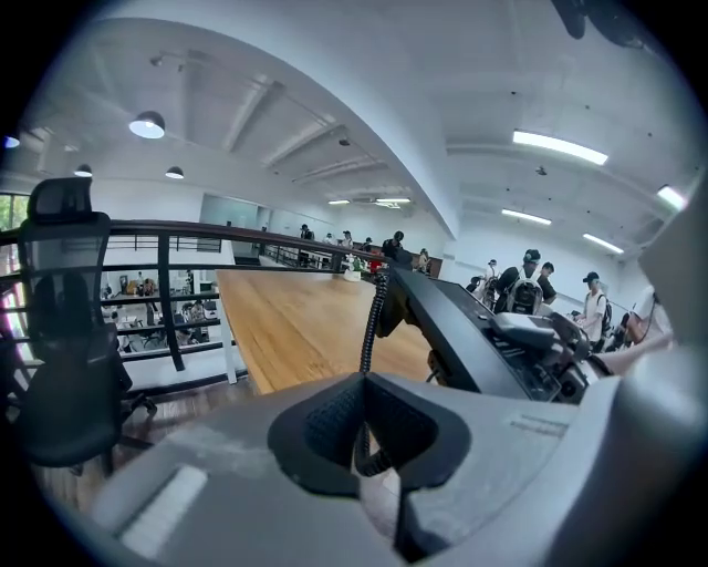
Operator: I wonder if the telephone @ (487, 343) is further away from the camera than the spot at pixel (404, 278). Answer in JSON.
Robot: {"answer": false}
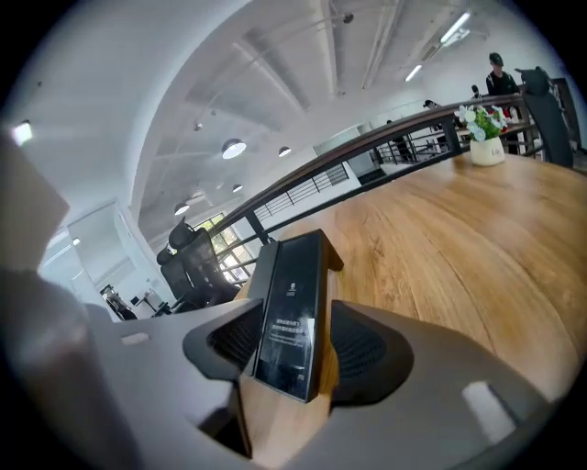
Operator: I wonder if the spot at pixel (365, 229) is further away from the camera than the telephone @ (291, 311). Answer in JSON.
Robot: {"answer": true}
